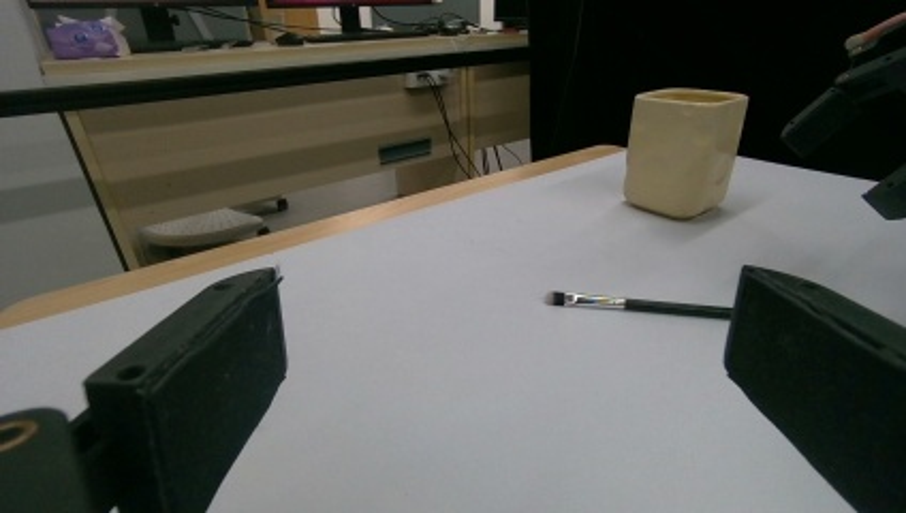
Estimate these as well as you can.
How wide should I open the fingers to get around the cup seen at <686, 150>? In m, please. 0.097m
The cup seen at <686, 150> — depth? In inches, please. 16.2in
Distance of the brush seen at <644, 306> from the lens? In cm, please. 31.5cm
